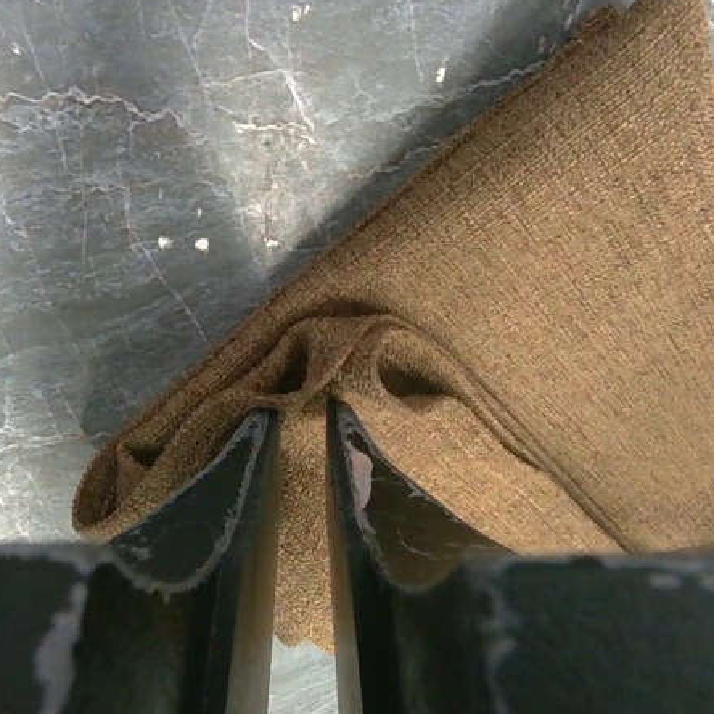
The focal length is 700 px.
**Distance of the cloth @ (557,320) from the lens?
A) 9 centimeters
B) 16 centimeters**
B) 16 centimeters

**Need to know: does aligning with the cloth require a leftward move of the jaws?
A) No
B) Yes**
A) No

